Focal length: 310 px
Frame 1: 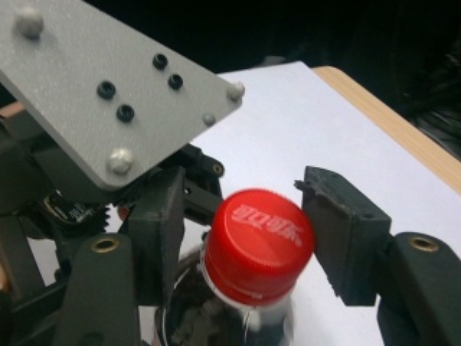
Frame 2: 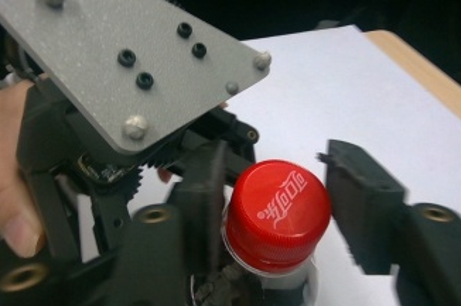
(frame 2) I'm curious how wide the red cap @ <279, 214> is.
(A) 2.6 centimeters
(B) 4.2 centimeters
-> A
